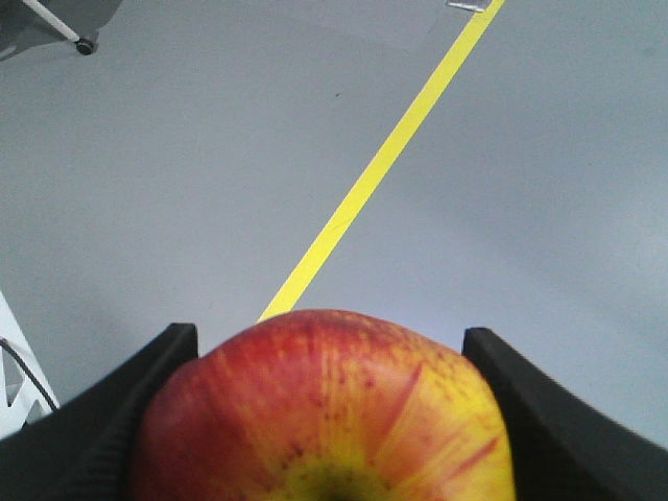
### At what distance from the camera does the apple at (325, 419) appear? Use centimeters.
8.3 centimeters

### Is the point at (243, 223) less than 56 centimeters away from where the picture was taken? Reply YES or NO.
NO

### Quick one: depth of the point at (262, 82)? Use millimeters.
1557 millimeters

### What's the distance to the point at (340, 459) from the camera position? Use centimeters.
8.1 centimeters

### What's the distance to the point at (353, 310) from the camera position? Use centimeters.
114.6 centimeters

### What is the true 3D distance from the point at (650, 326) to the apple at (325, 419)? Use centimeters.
107.2 centimeters

